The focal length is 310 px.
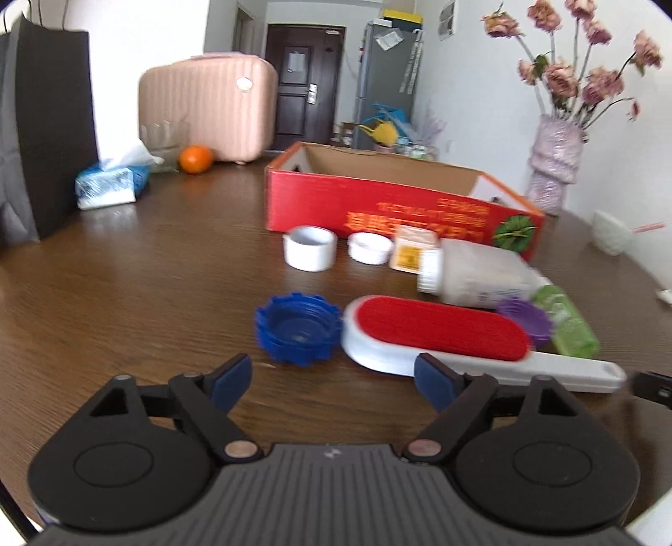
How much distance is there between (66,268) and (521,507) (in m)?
0.37

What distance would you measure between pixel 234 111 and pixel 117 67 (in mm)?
2898

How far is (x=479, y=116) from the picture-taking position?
138.9 centimetres

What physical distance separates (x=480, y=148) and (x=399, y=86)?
1725 millimetres

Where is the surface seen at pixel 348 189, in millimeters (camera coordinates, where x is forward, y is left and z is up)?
(303, -14, 91)

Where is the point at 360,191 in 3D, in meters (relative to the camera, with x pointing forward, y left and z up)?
(0.304, -0.026, 0.089)

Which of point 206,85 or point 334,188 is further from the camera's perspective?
point 206,85

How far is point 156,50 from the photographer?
190.9 centimetres

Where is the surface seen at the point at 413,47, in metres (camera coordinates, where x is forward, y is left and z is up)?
(2.367, -0.776, 2.273)

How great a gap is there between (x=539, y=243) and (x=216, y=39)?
10.512ft

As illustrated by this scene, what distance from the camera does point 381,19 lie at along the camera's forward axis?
2.40m

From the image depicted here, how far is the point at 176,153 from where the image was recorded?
0.52 metres

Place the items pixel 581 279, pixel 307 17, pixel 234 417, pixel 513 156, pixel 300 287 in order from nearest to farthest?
pixel 234 417 < pixel 300 287 < pixel 581 279 < pixel 513 156 < pixel 307 17

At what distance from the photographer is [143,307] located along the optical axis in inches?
8.28

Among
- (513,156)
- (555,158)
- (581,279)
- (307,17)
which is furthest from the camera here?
(307,17)

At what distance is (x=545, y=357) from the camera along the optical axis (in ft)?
0.52

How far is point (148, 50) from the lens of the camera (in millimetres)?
1897

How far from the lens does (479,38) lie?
1261mm

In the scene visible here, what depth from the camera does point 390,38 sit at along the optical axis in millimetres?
2329

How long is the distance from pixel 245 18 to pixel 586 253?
4328 mm

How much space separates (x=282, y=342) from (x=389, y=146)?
8.533ft

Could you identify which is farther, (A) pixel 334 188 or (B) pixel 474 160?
(B) pixel 474 160

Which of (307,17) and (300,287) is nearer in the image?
(300,287)
